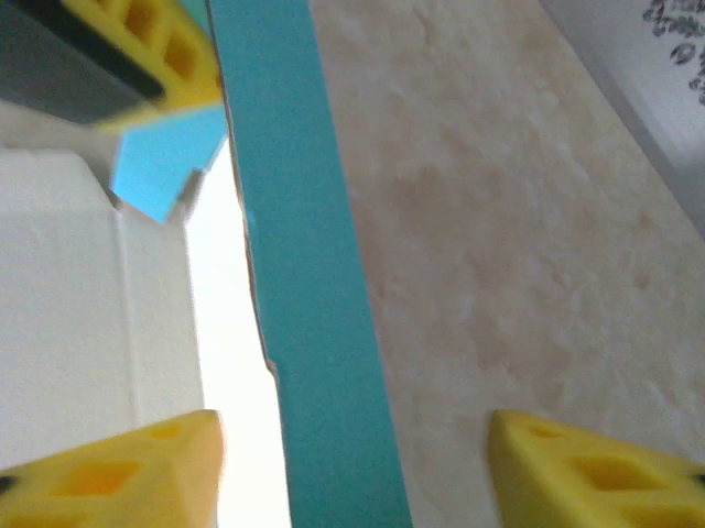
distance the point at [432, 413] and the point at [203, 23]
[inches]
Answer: roughly 7.6 inches
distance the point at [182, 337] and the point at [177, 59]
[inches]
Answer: roughly 4.8 inches
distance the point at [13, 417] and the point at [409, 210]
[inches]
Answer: roughly 7.9 inches
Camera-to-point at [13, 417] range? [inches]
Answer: roughly 6.4 inches
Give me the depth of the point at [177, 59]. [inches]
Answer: roughly 4.1 inches
